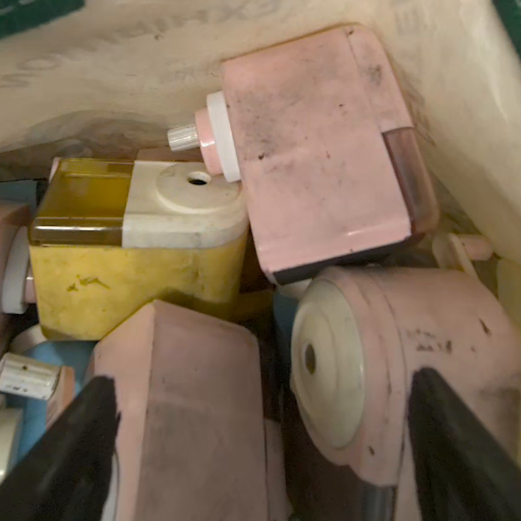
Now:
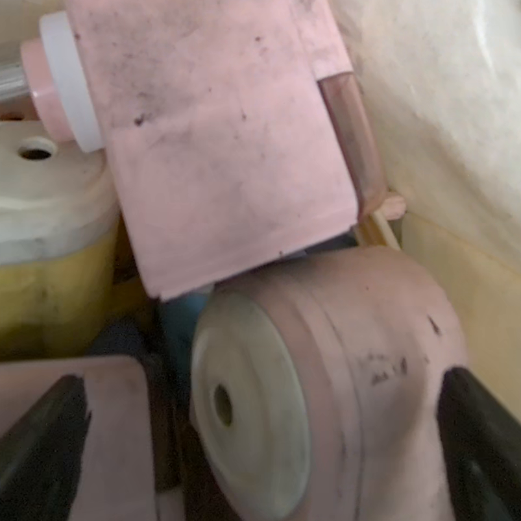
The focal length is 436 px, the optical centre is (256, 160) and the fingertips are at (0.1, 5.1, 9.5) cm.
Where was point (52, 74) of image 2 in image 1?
[212, 130]
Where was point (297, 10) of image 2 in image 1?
[369, 85]
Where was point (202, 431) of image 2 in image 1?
[296, 383]
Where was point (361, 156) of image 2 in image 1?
[417, 187]
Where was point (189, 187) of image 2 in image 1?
[289, 199]
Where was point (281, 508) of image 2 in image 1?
[345, 434]
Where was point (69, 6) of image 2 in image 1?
[224, 88]
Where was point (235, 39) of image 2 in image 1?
[325, 105]
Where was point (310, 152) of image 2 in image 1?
[374, 180]
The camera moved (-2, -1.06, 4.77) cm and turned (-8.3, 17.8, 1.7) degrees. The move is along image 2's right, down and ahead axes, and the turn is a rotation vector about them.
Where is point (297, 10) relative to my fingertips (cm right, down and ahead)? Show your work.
Match in image 1: (369, 85)
Lens distortion: small
Corrected for the turn = (369, 85) rotated by (8.3, -17.8, -1.7) degrees = (229, 19)
Shift in x = 229 - 297 = -68 px
Pixels from centre = 229 - 256 = -27 px
Depth = (focal length * move right - pixels from centre * move ahead) / shift = (436 * (-2) - (-27) * 4.77) / (-68) = (-872 - (-128.79)) / (-68) = -743.21 / (-68) = 10.9 cm
Right of the camera ≈ 1.0 cm
Down from the camera ≈ -3.5 cm
From the fingertips = (right, down, depth) - fingertips = (1.0, -3.5, 10.9) - (0.1, 5.1, 9.5) = (0.9, -8.6, 1.4) cm
Would the fingertips close on that exact spot? no
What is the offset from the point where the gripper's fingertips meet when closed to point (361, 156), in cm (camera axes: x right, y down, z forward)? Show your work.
Match in image 1: (417, 187)
Lens distortion: small
Corrected for the turn = (417, 187) rotated by (8.3, -17.8, -1.7) degrees = (275, 121)
Shift in x = 275 - 361 = -86 px
Pixels from centre = 275 - 256 = 19 px
Depth = (focal length * move right - pixels from centre * move ahead) / shift = (436 * (-2) - 19 * 4.77) / (-86) = (-872 - 90.63) / (-86) = -962.63 / (-86) = 11.2 cm
Right of the camera = (x - centre x) * depth / focal length = (361 - 256) * 11.2 / 436 = 2.7 cm
Down from the camera = (y - centre y) * depth / focal length = (156 - 160) * 11.2 / 436 = -0.1 cm
From the fingertips = (right, down, depth) - fingertips = (2.7, -0.1, 11.2) - (0.1, 5.1, 9.5) = (2.6, -5.2, 1.7) cm
Would the fingertips close on that exact spot? no
